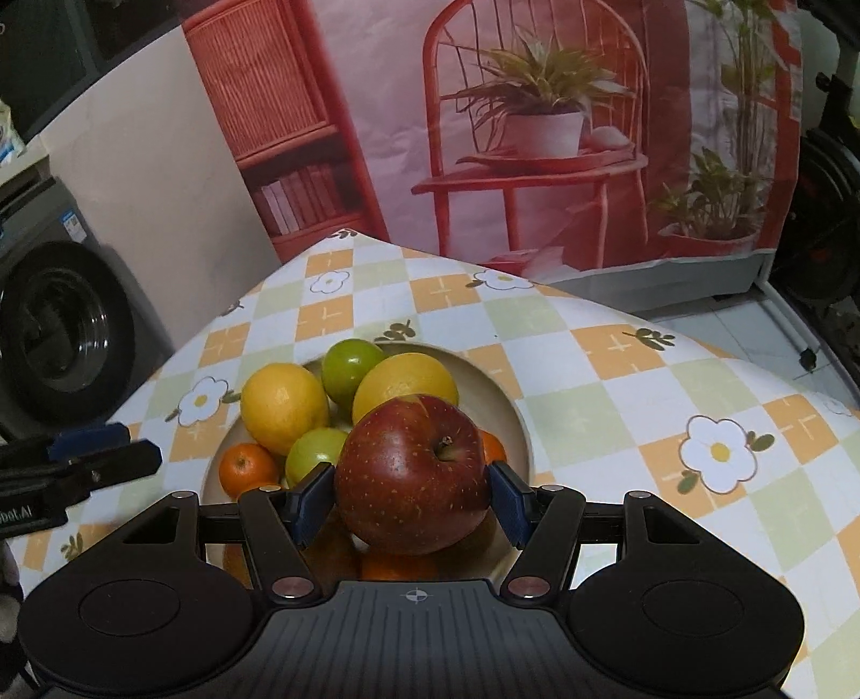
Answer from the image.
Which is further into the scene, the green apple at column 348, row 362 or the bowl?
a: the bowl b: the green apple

b: the green apple

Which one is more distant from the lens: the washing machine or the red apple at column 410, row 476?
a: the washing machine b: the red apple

a: the washing machine

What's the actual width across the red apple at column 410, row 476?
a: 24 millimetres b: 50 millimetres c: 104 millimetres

b: 50 millimetres

